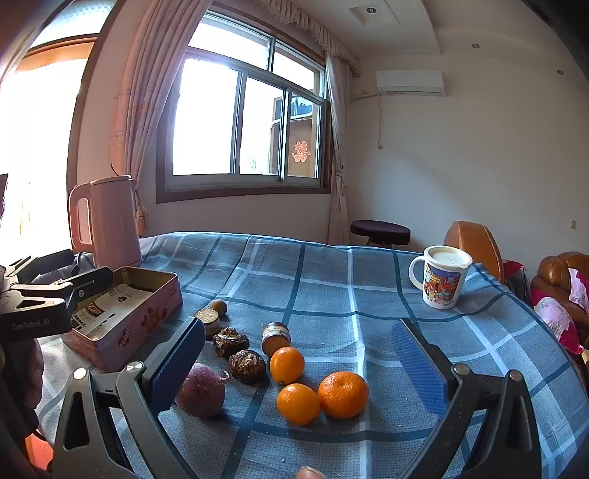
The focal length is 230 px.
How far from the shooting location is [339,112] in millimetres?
2031

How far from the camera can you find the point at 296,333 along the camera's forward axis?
0.298 metres

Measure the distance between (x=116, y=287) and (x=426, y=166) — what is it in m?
2.581

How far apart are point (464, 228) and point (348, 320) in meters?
1.276

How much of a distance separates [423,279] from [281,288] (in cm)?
29.3

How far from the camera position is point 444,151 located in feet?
5.938

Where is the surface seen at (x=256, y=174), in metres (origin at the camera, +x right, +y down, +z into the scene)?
(-0.323, -0.632, 1.713)

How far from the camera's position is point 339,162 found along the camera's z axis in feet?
7.648

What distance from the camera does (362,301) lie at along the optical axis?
37.9 centimetres

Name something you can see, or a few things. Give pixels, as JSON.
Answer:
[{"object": "window", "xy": [243, 122]}]

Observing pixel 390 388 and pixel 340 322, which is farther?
pixel 340 322

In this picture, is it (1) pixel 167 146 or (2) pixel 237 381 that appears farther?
(1) pixel 167 146

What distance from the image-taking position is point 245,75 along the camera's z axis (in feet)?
4.292

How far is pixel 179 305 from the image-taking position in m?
0.335

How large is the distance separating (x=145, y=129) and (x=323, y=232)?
2.053m

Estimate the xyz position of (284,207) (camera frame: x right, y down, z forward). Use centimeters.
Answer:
(-10.8, -40.8, 195.5)

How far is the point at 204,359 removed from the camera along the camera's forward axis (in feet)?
0.753

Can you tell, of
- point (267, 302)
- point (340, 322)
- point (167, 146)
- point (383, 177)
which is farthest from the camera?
point (383, 177)
